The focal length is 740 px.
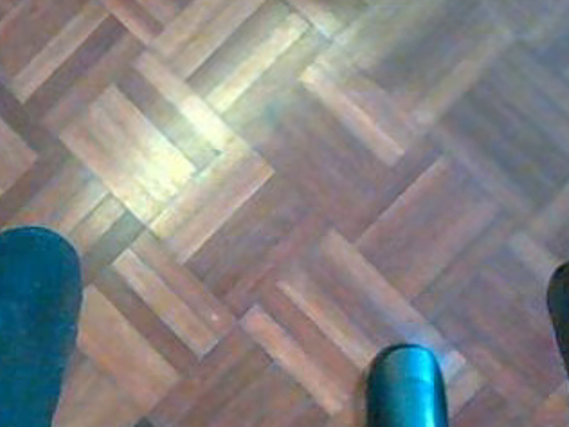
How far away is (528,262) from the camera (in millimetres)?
662

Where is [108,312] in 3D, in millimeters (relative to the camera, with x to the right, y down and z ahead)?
(-166, 94, 676)

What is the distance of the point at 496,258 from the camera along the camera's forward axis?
26.11 inches

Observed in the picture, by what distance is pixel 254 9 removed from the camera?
69.7 centimetres

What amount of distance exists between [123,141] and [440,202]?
304 mm

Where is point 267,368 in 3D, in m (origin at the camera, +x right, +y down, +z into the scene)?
(-0.017, 0.143, 0.663)

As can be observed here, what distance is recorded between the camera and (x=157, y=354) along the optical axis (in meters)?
0.669

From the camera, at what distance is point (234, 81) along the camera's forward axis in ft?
2.269

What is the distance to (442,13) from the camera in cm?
68.6

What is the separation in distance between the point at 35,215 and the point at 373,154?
12.91 inches

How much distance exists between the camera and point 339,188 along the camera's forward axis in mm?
676

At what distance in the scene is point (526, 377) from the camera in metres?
0.651

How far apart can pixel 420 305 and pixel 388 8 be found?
11.01 inches

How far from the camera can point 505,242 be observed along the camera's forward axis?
2.180 feet

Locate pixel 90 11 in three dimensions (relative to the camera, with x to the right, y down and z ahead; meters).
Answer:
(-0.190, -0.197, 0.707)

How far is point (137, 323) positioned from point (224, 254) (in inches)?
4.08

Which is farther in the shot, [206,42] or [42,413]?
[206,42]

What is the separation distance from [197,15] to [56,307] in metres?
0.648

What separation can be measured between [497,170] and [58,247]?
0.623m

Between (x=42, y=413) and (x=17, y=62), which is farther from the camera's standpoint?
(x=17, y=62)

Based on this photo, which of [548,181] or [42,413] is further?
[548,181]
